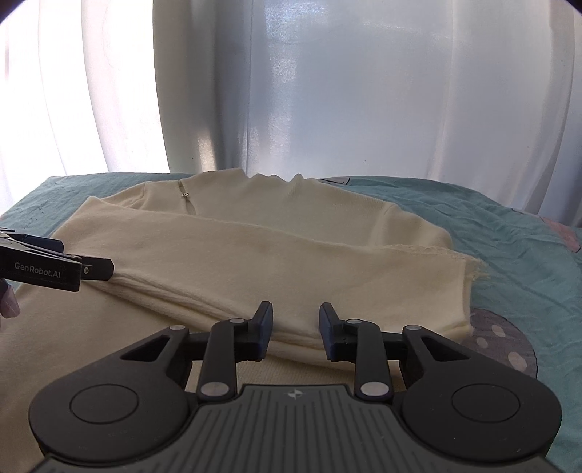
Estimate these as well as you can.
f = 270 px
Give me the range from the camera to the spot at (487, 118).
33 centimetres
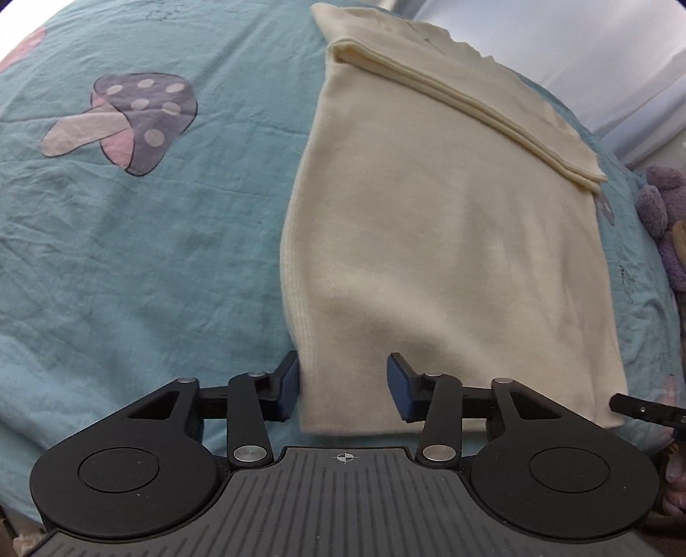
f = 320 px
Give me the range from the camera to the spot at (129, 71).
19 centimetres
